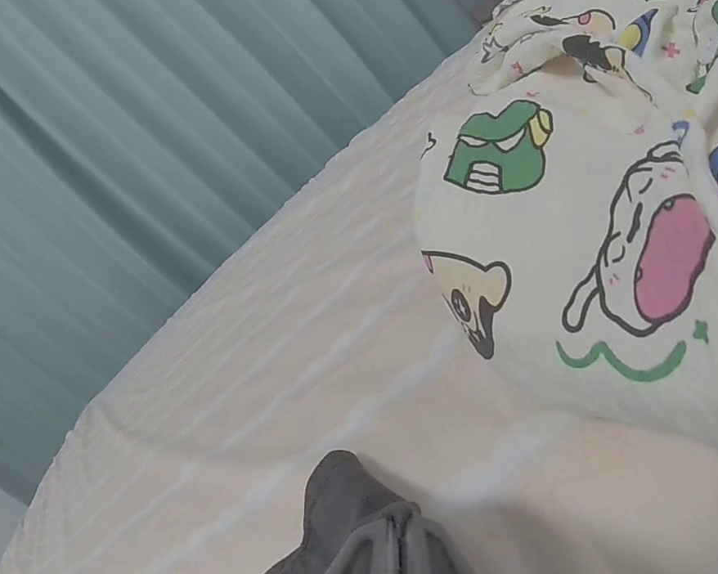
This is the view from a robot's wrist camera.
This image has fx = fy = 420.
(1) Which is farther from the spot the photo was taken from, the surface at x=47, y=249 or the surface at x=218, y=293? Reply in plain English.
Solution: The surface at x=47, y=249 lies farther out.
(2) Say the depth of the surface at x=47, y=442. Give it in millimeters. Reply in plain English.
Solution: That's 1657 millimetres.
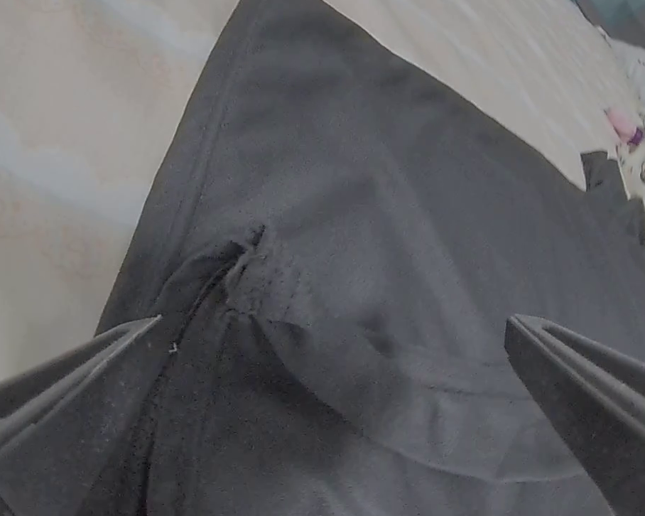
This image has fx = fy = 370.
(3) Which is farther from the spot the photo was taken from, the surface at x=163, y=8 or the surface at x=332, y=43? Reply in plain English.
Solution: The surface at x=332, y=43 lies farther out.
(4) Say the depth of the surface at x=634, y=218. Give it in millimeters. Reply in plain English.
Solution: That's 406 millimetres.
